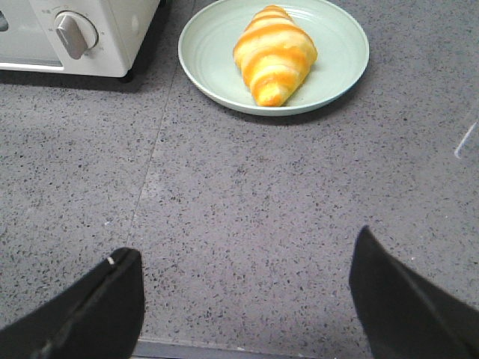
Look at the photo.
The gap between the jaw tips and the plate at <210, 35> is about 36 cm.
Depth-wise, along the approach, the bread at <275, 54> lies in front of the fingers by 27 cm.
In the photo, the bread at <275, 54> is found to the right of the gripper.
In the wrist camera image, pointing straight at the bread at <275, 54> requires the gripper to move up.
